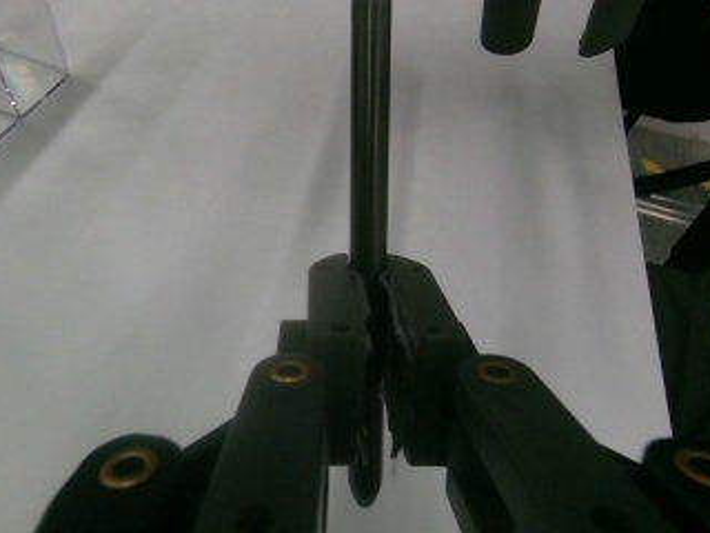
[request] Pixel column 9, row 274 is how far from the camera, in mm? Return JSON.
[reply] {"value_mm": 169}
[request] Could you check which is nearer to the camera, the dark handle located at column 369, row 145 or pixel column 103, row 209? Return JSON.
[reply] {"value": "dark handle located at column 369, row 145"}
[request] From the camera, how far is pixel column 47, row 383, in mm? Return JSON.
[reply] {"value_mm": 150}
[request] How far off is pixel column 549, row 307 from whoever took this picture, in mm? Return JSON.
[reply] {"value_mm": 211}
